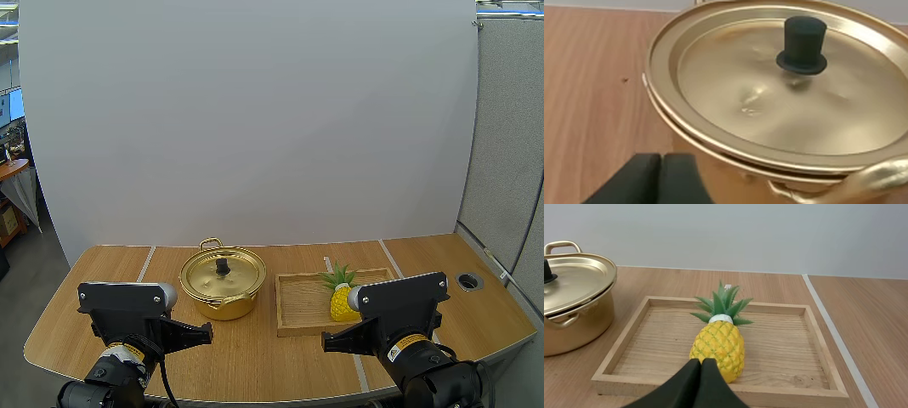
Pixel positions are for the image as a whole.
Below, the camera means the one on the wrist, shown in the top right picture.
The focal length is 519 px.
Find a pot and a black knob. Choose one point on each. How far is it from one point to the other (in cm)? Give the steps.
Pot: at (798, 130), depth ≈ 24.6 cm
Black knob: at (803, 44), depth ≈ 27.3 cm
Offset across the image ≈ 4.2 cm
Depth offset = 27.3 − 24.6 = 2.7 cm
Total distance = √(offset across the image² + depth offset²) = √(4.2² + 2.7²) = 5.0 cm
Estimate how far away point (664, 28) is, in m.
0.309
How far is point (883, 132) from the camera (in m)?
0.249
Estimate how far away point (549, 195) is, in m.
0.292
